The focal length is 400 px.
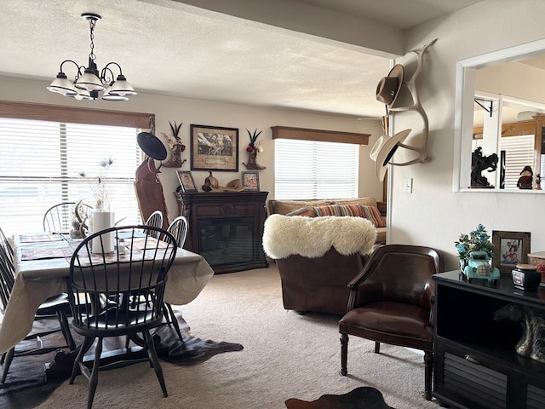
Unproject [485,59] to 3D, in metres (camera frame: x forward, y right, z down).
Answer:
(2.49, 1.31, -0.89)

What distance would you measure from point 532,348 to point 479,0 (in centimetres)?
201

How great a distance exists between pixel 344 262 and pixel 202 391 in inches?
58.9

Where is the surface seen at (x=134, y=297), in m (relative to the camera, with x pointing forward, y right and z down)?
(2.63, -0.90, 0.61)

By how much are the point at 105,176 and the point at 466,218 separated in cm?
406

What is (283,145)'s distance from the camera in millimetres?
6297

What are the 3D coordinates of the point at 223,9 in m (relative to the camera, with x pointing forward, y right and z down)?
(2.30, -0.28, -1.11)

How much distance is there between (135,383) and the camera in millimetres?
2424

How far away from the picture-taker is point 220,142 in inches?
223

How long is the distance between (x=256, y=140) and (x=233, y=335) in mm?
3379

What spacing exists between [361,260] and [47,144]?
149 inches

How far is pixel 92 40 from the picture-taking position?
299 cm

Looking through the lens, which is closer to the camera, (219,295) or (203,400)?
(203,400)

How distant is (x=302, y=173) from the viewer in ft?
21.4

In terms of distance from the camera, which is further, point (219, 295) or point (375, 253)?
point (219, 295)

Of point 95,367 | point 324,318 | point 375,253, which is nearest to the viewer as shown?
point 95,367

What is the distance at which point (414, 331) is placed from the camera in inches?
89.3

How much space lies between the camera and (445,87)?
2.72m

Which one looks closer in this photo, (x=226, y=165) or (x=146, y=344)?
(x=146, y=344)

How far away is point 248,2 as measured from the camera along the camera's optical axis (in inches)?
93.8

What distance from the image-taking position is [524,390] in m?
1.83

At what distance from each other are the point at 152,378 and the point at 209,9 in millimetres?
2197

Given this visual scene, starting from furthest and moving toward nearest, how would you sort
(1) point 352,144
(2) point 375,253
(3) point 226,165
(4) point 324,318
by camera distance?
(1) point 352,144, (3) point 226,165, (4) point 324,318, (2) point 375,253
